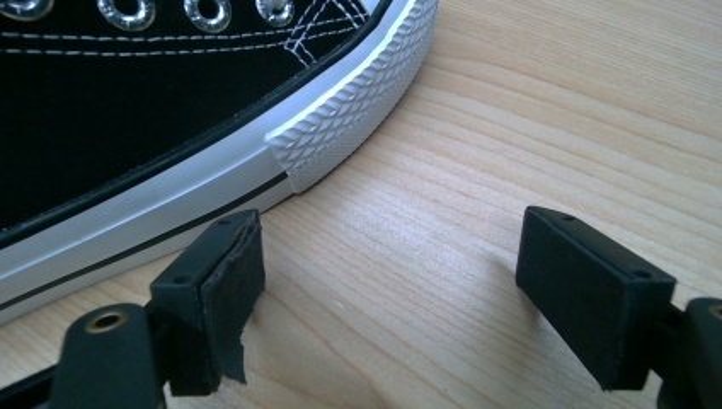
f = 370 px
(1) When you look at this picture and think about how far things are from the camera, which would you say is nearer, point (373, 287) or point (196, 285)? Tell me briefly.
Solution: Comparing point (373, 287) and point (196, 285), the smaller distance from the camera belongs to point (196, 285).
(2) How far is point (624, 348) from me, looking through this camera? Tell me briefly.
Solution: Point (624, 348) appears at a camera distance of 6.1 cm.
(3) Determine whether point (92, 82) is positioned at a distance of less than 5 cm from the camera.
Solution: no
